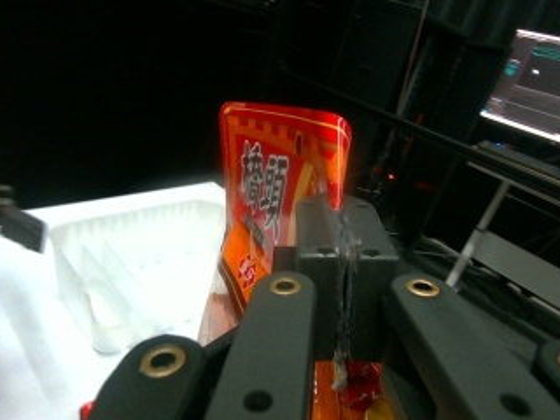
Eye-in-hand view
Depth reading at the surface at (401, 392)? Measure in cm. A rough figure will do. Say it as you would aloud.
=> seven centimetres
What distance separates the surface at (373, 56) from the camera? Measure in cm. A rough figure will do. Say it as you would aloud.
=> one hundred sixty-two centimetres
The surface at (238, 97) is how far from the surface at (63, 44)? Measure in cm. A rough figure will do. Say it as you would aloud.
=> seventy centimetres
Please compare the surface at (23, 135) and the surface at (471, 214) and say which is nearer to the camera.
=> the surface at (23, 135)
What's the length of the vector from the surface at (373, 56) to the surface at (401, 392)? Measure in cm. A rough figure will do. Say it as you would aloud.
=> one hundred seventy-four centimetres
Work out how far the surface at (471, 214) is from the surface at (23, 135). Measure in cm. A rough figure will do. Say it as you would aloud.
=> two hundred five centimetres
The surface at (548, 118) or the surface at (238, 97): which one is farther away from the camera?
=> the surface at (238, 97)
